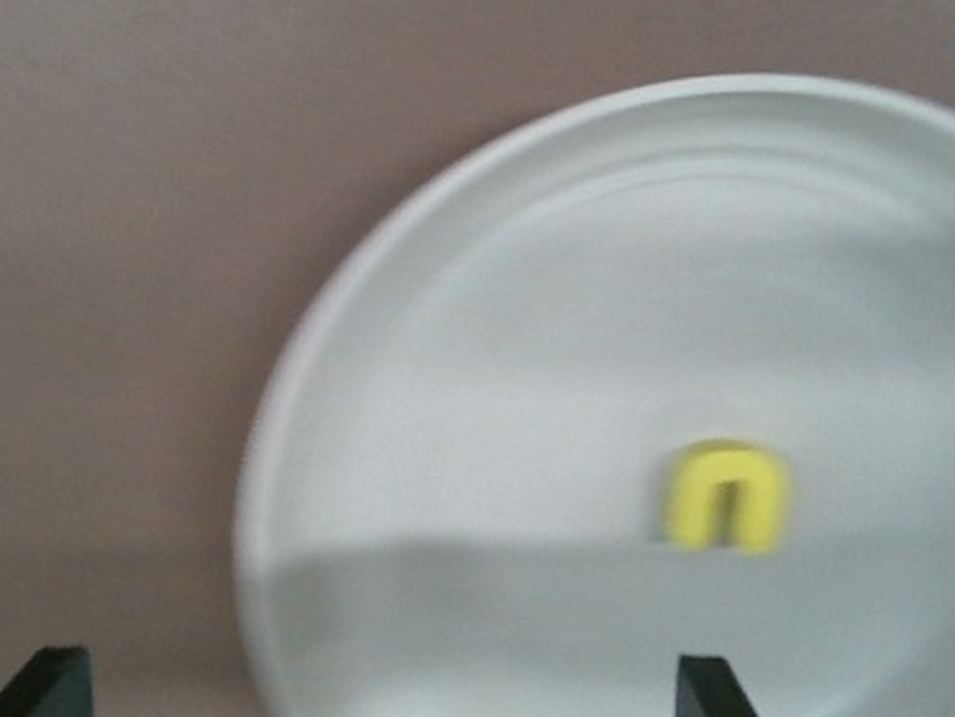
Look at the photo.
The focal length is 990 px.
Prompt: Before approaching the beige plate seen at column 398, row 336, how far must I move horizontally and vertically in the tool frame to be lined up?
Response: 1 mm to the left and 50 mm up.

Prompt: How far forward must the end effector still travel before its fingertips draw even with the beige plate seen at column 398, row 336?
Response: Approx. 51 mm.

